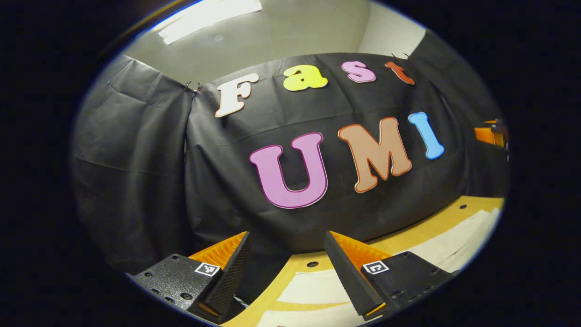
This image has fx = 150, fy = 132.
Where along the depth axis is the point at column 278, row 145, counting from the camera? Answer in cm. 63.6 centimeters
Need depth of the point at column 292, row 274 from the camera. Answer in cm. 47.0 centimeters
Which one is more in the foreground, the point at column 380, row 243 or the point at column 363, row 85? the point at column 380, row 243
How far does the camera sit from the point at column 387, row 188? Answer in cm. 55.5 centimeters
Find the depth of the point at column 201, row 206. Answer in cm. 64.8 centimeters
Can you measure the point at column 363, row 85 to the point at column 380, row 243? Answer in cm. 94.6 centimeters
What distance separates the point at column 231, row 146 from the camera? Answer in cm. 70.1 centimeters
